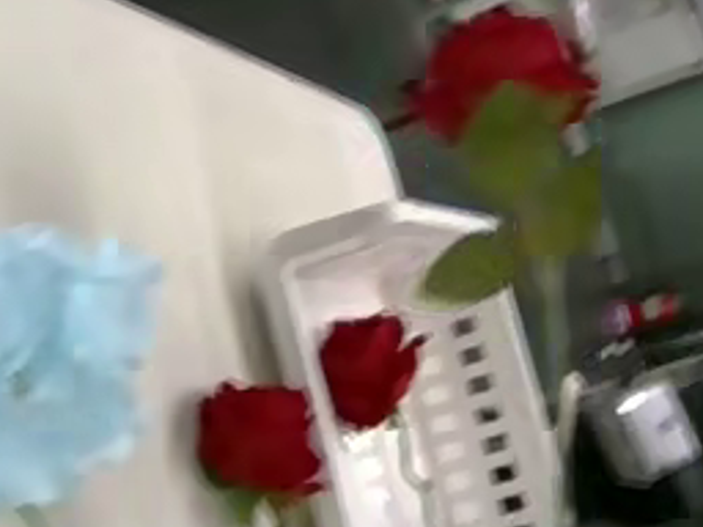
Can you estimate how wide the red flower @ (363, 371) actually is, in cm? Number only. 6.1
If I'm looking through this camera, how far away is the white slotted box, in cm? Number only. 91.2
So how far away from us is the red flower @ (363, 371) in this picture, in cm? Number only. 72.9
